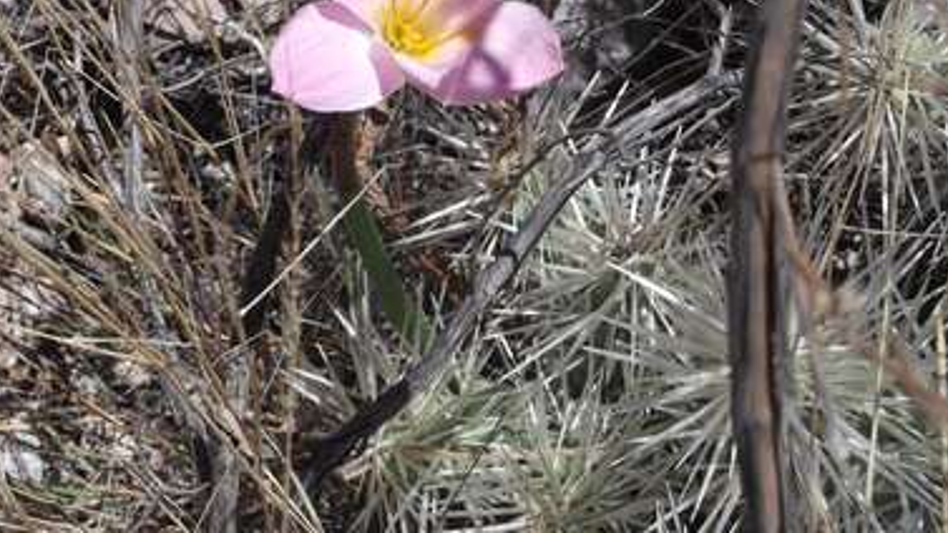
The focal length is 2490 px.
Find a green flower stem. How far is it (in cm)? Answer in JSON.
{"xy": [373, 240], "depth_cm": 55.8}
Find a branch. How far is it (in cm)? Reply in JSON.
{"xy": [504, 270], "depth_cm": 58.3}
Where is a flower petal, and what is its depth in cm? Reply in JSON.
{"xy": [491, 59], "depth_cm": 53.8}
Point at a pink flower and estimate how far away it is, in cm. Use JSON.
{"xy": [413, 3], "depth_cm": 56.1}
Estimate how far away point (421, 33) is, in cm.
56.2
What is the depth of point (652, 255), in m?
0.600
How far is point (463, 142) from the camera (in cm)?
64.6
